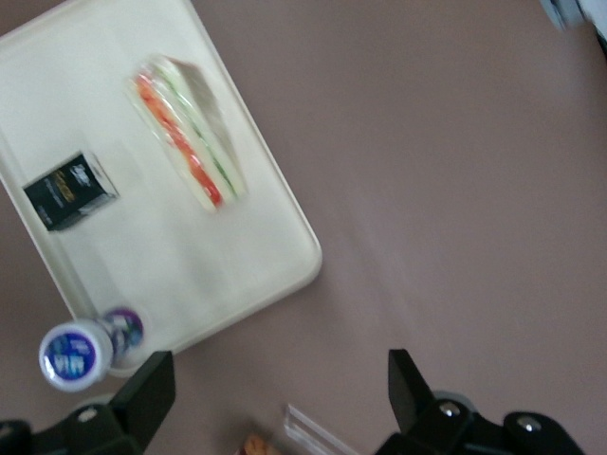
Prompt: How much more must the gripper move forward for its fingers to be level with the tray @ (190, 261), in centimeters? No need to be exact. Say it as you would aloud.
Response: Twenty-three centimetres

Prompt: The tray is on the left or the right of the end effector?
Response: Left

